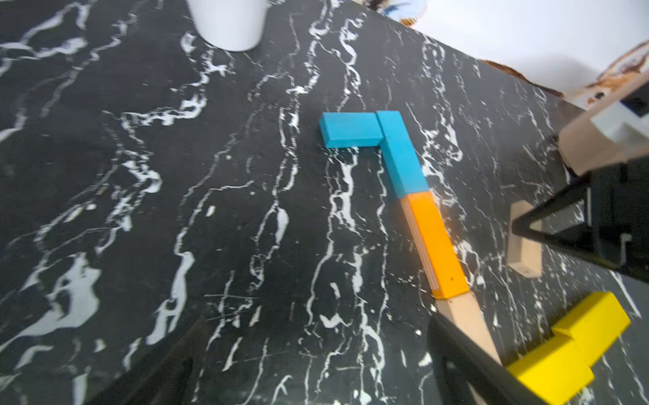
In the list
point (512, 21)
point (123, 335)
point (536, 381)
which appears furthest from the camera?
point (512, 21)

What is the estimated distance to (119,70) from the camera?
196 mm

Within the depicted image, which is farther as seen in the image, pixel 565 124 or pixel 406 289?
pixel 565 124

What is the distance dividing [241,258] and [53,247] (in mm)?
111

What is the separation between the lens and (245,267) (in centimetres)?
16.5

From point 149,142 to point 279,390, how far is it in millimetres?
192

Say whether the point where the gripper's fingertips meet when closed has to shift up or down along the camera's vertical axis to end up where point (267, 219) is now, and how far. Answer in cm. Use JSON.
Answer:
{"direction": "up", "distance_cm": 3.3}

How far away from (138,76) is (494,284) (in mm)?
372

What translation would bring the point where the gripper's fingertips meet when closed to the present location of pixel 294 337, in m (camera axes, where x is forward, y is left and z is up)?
(0.062, 0.016, -0.040)

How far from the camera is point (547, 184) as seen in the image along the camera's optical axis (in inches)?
11.79

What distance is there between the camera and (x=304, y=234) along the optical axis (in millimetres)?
186

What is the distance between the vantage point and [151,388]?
0.062m

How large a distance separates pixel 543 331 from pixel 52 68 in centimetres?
47.5

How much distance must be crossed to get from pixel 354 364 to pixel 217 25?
0.967 ft

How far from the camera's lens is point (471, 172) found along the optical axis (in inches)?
10.55

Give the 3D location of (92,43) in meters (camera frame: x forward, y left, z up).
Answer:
(0.199, 0.197, 0.126)

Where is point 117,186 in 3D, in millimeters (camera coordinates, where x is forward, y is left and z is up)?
(162, 143, 7)

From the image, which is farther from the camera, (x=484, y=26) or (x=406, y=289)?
(x=484, y=26)

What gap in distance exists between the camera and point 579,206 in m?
0.299

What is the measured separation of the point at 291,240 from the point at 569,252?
20.6cm

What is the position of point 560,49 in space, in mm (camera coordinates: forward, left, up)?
(378, -405, 230)

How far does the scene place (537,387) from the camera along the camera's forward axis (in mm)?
174

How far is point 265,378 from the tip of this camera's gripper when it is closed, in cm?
8.3

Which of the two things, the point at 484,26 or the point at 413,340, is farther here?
the point at 484,26

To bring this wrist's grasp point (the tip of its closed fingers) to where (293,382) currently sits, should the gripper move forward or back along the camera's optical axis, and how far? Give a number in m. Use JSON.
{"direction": "forward", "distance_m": 0.052}

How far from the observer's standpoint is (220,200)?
0.178 meters

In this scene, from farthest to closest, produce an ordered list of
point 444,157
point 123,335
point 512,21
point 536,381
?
1. point 512,21
2. point 444,157
3. point 536,381
4. point 123,335
